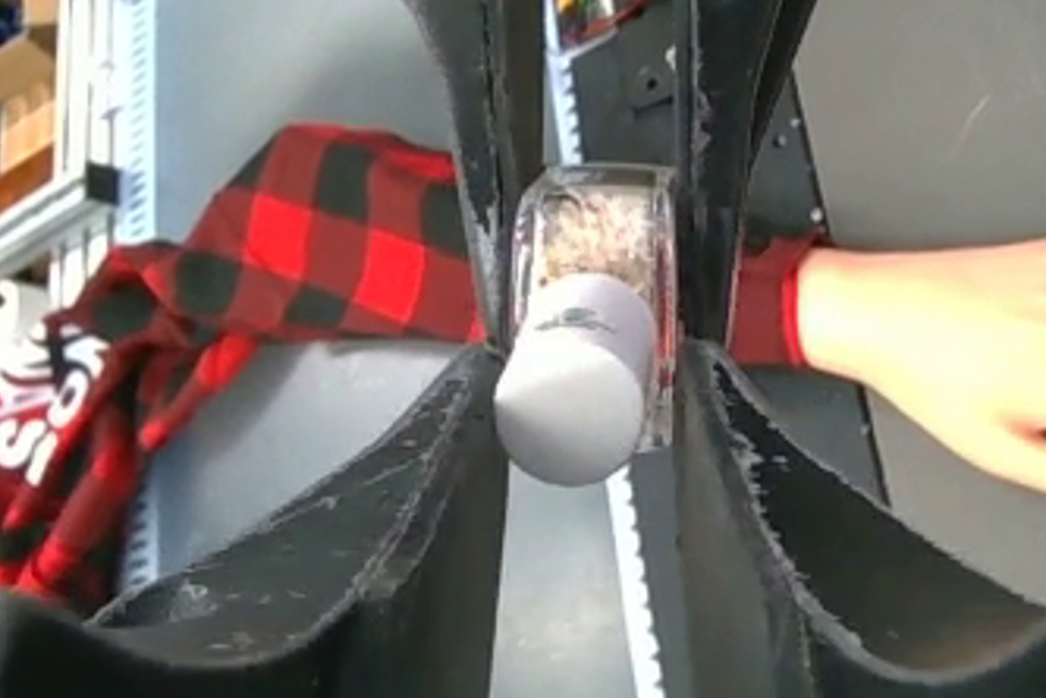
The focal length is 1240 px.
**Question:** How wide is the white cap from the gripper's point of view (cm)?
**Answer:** 1.5 cm

